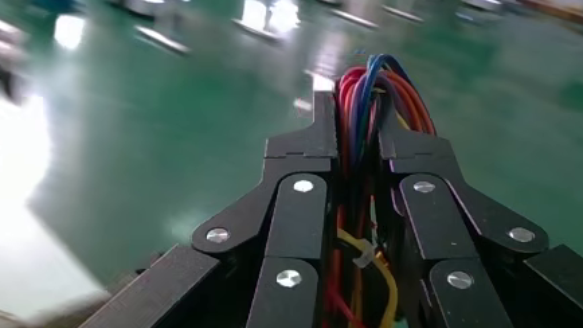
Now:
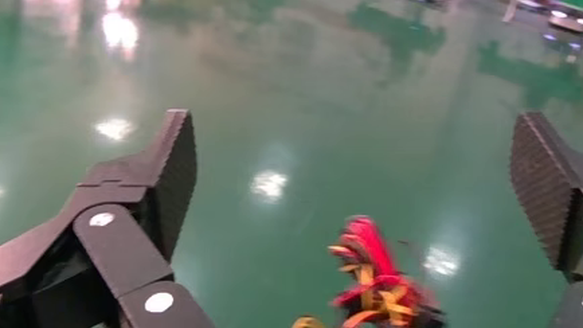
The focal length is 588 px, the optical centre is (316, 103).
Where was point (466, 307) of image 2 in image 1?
out of view
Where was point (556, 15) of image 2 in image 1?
out of view
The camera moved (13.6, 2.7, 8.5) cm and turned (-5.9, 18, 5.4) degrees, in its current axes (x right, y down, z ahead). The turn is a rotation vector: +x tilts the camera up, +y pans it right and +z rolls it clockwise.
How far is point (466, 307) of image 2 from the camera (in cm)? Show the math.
Match in image 1: out of view, so can't triangulate
Estimated depth ≈ 198.1 cm
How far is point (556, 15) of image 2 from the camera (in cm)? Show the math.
Match in image 1: out of view, so can't triangulate
Estimated depth ≈ 665.8 cm
